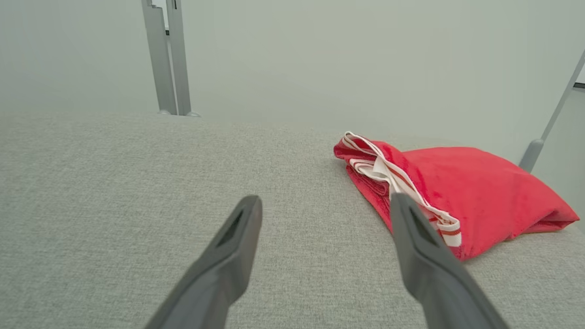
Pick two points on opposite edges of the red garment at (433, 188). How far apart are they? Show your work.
True size ≈ 22.1 cm
Edges: (334, 147), (536, 232)
Size in the image = √((536 − 334)² + (232 − 147)²) = 219 px
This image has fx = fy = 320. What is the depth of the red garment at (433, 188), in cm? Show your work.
Distance = focal length × true size ÷ size in the image = 320 × 22.1 ÷ 219 = 32.3 cm
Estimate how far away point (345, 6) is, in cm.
68.7
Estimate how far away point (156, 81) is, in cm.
74.8
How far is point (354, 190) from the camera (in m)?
0.327
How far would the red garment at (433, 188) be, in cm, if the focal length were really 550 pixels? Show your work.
Distance = focal length × true size ÷ size in the image = 550 × 22.1 ÷ 219 = 55.5 cm
